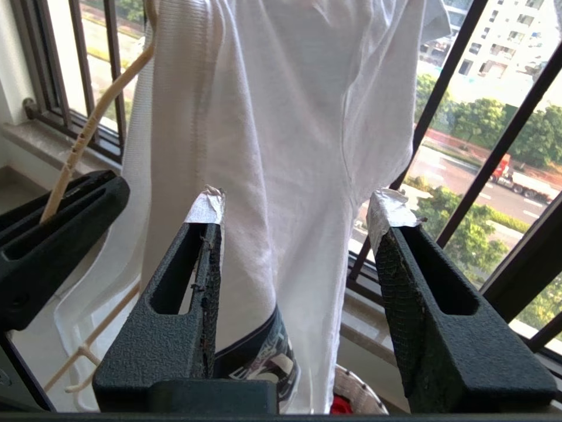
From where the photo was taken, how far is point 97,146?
1.21 metres

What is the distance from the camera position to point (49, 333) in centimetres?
106.1

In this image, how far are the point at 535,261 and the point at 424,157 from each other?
0.28 meters

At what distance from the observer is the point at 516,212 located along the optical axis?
76.0 centimetres

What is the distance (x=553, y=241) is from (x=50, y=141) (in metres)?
1.48

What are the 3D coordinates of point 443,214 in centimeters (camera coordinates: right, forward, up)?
(35.3, 83.5, -0.7)

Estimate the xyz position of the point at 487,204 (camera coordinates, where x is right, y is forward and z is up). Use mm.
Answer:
(421, 783, 14)

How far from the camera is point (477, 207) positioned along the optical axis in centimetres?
79.6

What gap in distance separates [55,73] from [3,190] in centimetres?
55.4

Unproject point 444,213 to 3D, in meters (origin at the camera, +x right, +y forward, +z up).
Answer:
(0.353, 0.832, -0.006)

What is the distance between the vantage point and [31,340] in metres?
1.04

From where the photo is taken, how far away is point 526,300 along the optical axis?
2.605 ft

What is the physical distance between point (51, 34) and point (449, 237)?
133.4 cm

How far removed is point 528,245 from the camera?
0.71m

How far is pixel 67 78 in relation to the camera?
1285 millimetres

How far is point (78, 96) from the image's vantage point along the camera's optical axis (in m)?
1.30

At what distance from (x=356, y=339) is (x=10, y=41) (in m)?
1.43
